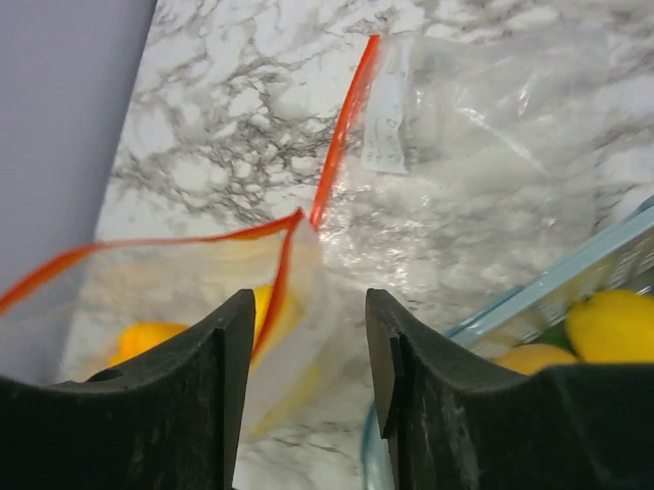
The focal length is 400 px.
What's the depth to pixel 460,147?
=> 15.0 inches
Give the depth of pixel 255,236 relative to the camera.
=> 18.9 inches
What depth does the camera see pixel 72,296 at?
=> 25.8 inches
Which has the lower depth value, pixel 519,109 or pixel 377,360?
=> Pixel 377,360
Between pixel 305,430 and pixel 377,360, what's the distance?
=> 12.6 inches
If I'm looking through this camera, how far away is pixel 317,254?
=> 17.1 inches
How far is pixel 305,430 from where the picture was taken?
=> 15.8 inches
